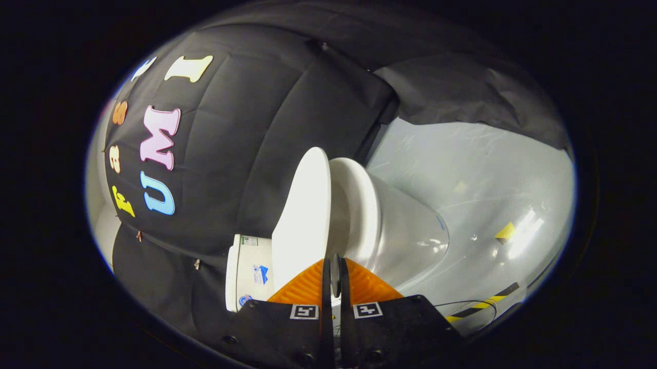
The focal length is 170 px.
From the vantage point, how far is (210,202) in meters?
0.79

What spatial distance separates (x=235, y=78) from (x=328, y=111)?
1.693 ft

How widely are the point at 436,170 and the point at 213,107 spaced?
103.6 cm

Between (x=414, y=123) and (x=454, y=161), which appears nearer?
(x=454, y=161)

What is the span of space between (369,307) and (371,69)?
1.06 meters

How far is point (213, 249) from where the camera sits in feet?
3.27

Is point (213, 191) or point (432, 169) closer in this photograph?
point (432, 169)

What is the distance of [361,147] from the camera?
3.342ft

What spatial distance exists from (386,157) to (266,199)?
76.5 centimetres

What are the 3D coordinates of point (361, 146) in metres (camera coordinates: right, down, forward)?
(0.179, -0.290, 1.011)

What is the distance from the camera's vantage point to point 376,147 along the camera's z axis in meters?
1.04

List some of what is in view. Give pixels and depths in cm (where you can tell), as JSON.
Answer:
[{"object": "black cloth wall", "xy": [246, 128], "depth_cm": 65.1}, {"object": "seat", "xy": [359, 205]}, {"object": "white toilet lid", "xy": [303, 215]}, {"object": "black-and-yellow striped tape strip", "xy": [482, 304]}, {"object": "glossy pale floor", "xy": [487, 169]}]

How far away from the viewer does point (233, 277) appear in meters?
0.39

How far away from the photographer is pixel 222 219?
888 mm

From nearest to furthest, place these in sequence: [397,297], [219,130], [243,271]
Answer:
[397,297], [243,271], [219,130]

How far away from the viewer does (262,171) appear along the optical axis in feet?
2.69

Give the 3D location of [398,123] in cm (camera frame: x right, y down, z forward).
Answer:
(41.9, -46.8, 92.9)

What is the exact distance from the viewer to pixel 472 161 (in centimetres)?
43.7
